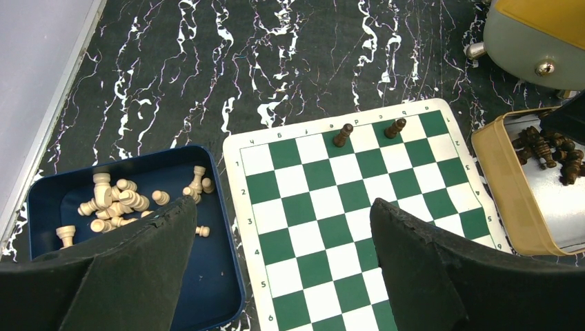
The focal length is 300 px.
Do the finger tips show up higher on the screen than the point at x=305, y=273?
Yes.
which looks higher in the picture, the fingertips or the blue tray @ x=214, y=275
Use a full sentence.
In the picture, the fingertips appear higher than the blue tray @ x=214, y=275.
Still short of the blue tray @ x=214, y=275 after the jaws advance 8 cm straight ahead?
No.
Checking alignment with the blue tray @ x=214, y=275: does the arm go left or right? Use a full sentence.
To reach the blue tray @ x=214, y=275, the hand has to go left.
